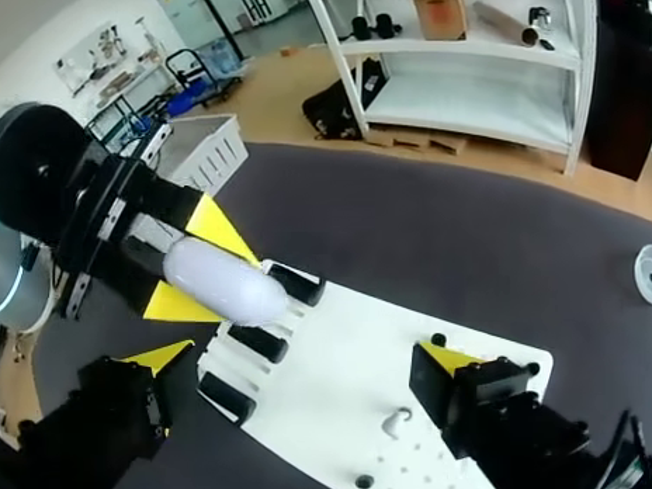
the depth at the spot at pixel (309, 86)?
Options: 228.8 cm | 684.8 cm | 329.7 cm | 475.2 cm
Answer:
228.8 cm
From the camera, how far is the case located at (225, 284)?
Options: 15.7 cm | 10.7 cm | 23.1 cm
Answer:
10.7 cm
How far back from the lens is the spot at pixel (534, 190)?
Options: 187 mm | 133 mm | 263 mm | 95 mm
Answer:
263 mm
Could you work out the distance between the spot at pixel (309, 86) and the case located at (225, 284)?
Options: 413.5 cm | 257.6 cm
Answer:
257.6 cm
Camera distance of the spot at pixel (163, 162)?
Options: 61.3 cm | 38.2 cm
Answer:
61.3 cm
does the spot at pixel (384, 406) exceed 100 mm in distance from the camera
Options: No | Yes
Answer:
Yes
